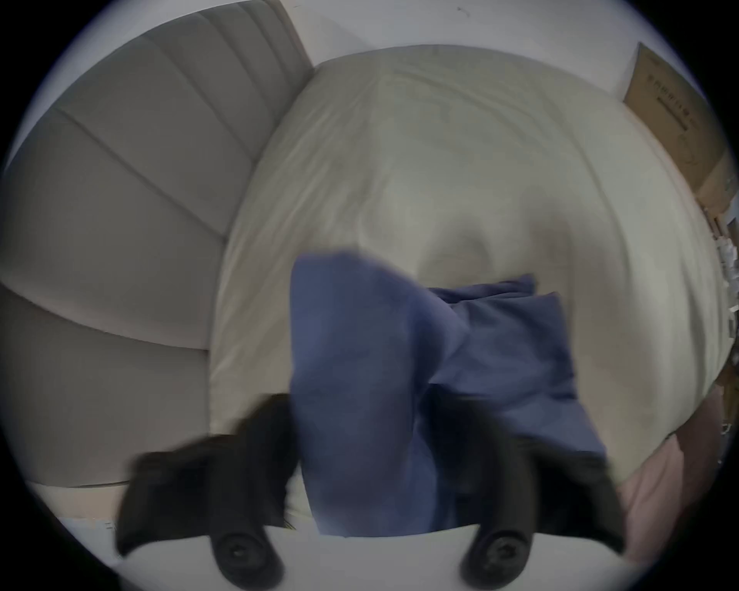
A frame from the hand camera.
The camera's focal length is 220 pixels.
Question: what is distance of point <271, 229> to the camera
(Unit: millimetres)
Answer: 254 millimetres

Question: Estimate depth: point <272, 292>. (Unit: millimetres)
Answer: 228 millimetres

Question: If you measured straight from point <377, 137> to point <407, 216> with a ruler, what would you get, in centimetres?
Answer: 15.6 centimetres

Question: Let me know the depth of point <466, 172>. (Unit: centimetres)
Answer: 21.4 centimetres

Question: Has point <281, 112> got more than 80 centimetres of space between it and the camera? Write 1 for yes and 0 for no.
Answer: 0

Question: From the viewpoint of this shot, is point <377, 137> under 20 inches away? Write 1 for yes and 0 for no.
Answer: 1

